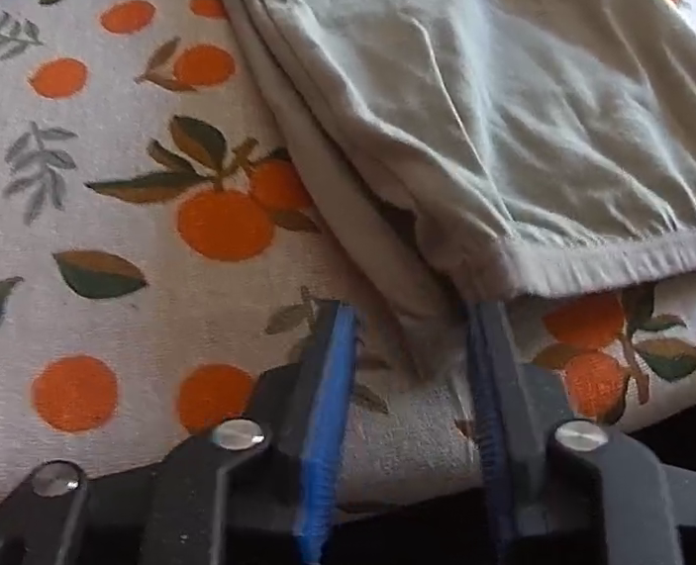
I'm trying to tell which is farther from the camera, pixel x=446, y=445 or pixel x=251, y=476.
pixel x=446, y=445
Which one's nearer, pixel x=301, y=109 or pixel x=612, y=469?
pixel x=612, y=469
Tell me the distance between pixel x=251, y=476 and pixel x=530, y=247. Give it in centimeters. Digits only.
9.5
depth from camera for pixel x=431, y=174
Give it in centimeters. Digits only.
15.0
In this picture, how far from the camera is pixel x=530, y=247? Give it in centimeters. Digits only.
14.7
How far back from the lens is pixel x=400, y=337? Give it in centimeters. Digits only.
15.7
